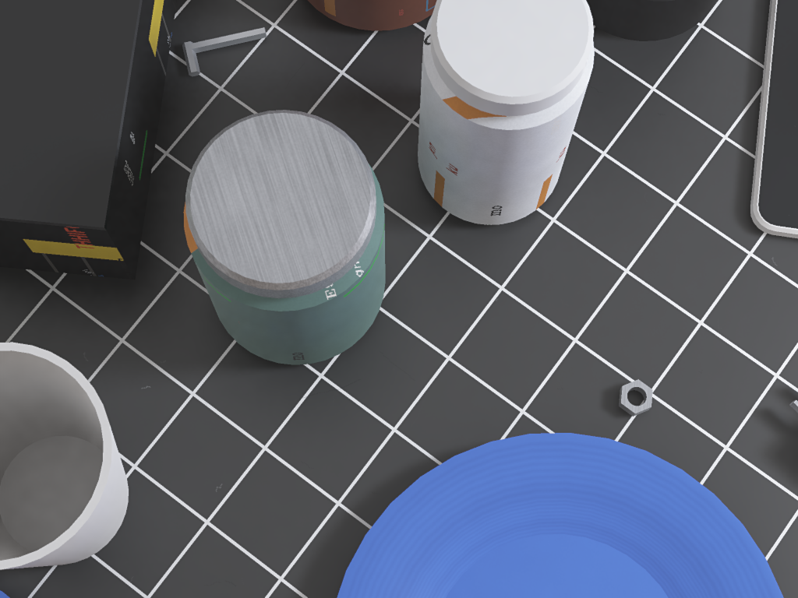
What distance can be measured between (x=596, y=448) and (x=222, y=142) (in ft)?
0.657

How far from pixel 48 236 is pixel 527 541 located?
0.755 ft

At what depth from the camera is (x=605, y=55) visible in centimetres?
68.5

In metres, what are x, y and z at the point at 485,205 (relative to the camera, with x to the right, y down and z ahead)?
(0.036, -0.039, 0.633)

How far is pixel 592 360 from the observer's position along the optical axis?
647 mm

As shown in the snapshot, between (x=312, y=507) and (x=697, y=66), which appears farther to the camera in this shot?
(x=697, y=66)

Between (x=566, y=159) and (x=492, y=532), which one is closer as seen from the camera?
(x=492, y=532)

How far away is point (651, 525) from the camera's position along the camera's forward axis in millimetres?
618

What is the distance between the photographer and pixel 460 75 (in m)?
0.534

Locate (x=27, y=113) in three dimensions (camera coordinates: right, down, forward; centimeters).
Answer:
(-14.7, -7.4, 60.0)

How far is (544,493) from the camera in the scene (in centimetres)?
62.1

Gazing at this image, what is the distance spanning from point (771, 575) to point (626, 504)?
0.063m

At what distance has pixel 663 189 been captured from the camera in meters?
0.668

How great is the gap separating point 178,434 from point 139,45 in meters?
0.162

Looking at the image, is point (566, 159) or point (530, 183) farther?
point (566, 159)

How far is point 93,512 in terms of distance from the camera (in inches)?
20.71

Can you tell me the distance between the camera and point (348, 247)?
541mm
